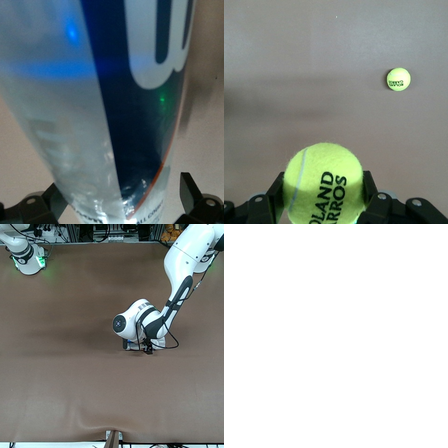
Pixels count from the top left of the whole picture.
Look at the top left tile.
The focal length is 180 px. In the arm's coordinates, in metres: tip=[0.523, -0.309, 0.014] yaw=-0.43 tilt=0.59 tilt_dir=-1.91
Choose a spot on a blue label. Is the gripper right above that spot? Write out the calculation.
Blue label: pixel (118, 108)
Spot straight below the gripper: (126, 159)
Offset right in the picture ≈ 0.000 m
Offset up in the picture ≈ 0.087 m
Picture right, in the arm's axes = (cos(yaw), sin(yaw)) = (cos(-0.43), sin(-0.43)) = (0.909, -0.417)
Picture up, in the arm's axes = (-sin(yaw), cos(yaw)) = (0.417, 0.909)
Move = offset right × picture right + offset up × picture up = 0.000 × (0.909, -0.417) + 0.087 × (0.417, 0.909) = (0.036, 0.079) m
Goal = tip + move = (0.523, -0.309) + (0.036, 0.079) = (0.559, -0.230) m
Distance to move = √(0.036² + 0.079²) = 0.087 m
Lined up (within 0.02 m)? 0.087 ≥ 0.02, so no
